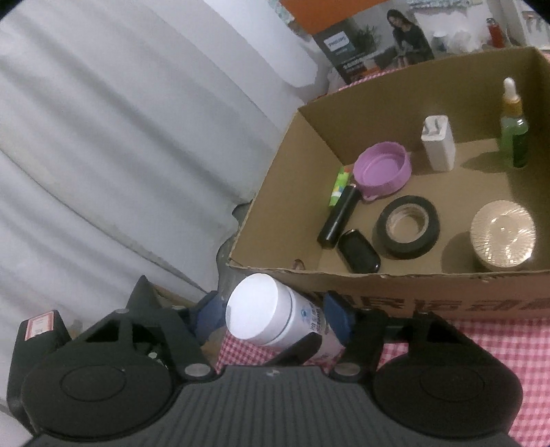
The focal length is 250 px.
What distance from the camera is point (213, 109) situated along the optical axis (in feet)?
3.619

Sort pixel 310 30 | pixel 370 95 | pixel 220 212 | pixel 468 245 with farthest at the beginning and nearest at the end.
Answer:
pixel 220 212, pixel 310 30, pixel 370 95, pixel 468 245

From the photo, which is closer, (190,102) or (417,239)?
(417,239)

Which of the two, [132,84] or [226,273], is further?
[226,273]

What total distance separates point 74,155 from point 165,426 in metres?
1.059

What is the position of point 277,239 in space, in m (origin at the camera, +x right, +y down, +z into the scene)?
(0.005, 0.006, 0.244)

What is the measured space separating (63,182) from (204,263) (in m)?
0.721

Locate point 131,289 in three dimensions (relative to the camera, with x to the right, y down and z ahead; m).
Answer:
(-0.558, 0.221, 0.897)

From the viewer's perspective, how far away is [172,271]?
1010 millimetres

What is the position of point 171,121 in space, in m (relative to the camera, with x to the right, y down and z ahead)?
(-0.440, -0.490, 0.995)

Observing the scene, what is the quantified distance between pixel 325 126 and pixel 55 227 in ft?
3.096

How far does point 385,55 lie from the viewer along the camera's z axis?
749mm

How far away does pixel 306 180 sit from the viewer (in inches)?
11.00

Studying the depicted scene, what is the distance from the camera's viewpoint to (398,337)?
0.246ft

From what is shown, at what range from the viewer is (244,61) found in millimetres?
1075

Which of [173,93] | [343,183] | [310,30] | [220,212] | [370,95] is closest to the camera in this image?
[370,95]

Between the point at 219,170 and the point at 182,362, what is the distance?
1204 millimetres

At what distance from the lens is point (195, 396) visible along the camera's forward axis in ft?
0.152

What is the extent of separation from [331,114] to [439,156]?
0.428ft

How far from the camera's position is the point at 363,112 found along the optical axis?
252mm

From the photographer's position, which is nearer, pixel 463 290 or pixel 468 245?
pixel 463 290

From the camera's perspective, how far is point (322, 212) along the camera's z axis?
0.298 metres

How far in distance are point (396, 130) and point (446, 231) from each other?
0.420 feet
